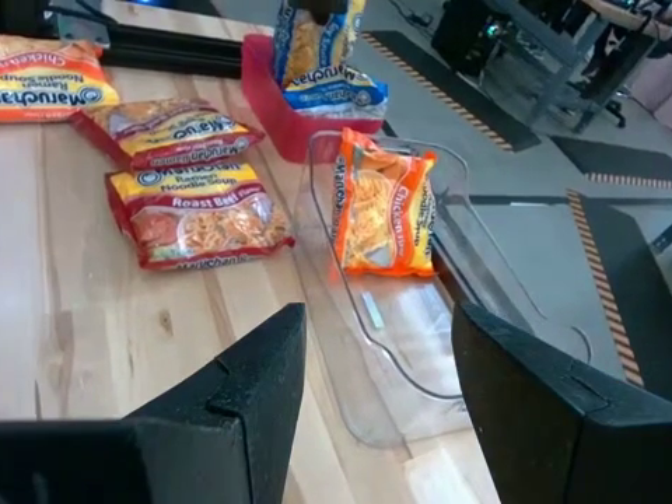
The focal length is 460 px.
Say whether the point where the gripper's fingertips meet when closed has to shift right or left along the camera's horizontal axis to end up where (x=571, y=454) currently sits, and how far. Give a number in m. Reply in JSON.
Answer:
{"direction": "right", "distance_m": 0.019}

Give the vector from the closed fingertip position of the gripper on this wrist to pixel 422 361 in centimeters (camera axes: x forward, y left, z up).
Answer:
(29.3, -6.3, -7.9)

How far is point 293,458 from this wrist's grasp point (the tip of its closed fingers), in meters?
0.239

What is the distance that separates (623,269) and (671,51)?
176.7cm

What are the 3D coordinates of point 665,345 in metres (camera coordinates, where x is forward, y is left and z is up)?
(1.983, -1.469, -0.414)

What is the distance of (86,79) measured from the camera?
0.469m

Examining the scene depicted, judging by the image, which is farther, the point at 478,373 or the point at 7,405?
the point at 7,405

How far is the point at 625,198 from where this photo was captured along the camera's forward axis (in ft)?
9.541

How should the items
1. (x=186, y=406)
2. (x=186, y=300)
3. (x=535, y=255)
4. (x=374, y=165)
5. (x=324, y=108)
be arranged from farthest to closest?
1. (x=535, y=255)
2. (x=324, y=108)
3. (x=374, y=165)
4. (x=186, y=300)
5. (x=186, y=406)

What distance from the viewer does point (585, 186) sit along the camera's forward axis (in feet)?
9.257

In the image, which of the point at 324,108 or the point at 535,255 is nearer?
the point at 324,108

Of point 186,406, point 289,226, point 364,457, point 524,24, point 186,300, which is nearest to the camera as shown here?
point 186,406

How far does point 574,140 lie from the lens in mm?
3295

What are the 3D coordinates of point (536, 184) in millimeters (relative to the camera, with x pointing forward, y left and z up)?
(2624, -1170, 396)

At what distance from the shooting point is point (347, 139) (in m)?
0.404

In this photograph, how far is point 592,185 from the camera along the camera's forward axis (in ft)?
9.416

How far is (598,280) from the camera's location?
2.152 metres

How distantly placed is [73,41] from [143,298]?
321 millimetres

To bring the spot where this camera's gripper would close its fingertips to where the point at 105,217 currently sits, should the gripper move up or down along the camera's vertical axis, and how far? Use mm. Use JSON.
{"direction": "up", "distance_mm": 47}

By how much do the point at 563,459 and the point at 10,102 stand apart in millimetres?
514

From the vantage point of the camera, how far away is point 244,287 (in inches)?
15.43

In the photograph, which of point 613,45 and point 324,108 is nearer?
point 324,108

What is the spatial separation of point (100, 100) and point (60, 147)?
0.229 feet

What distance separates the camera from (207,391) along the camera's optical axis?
2.60 inches

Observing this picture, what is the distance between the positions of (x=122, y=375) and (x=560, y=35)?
3388mm

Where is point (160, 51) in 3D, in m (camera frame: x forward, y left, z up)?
(0.573, 0.219, 0.251)

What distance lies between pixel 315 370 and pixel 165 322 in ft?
0.393
